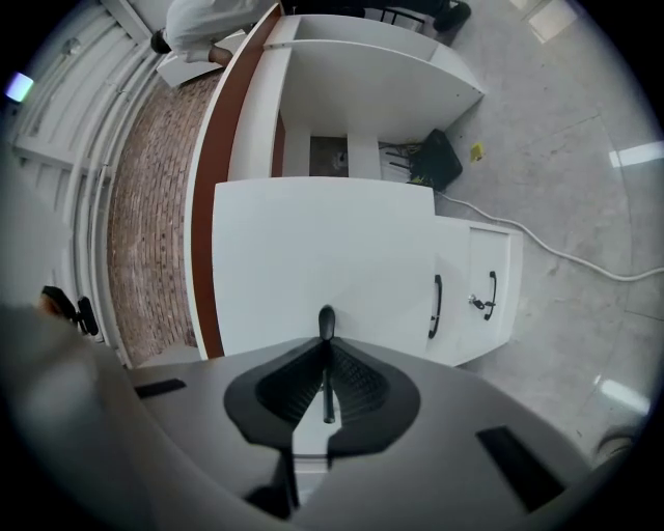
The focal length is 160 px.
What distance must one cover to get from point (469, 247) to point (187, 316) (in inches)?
52.05

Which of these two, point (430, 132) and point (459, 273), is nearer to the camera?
point (459, 273)

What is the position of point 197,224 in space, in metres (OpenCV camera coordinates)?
(-0.175, -0.050, 0.170)

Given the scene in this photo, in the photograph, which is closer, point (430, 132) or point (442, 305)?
point (442, 305)

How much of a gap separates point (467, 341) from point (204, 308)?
19.86 inches

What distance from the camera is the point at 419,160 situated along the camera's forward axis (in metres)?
0.66

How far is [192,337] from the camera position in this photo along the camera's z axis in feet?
2.51

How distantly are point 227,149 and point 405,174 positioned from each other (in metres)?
0.80

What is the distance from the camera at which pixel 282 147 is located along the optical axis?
587mm

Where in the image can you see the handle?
[328,325]

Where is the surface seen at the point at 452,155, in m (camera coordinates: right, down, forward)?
(0.512, -0.448, 0.479)

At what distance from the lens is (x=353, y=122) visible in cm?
55.5

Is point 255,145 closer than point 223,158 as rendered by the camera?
No

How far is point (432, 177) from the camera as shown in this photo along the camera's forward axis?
24.17 inches

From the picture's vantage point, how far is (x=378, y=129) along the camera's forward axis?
1.914ft

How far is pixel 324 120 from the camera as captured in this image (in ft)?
1.79

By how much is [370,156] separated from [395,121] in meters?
0.19

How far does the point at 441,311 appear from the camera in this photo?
25.0cm
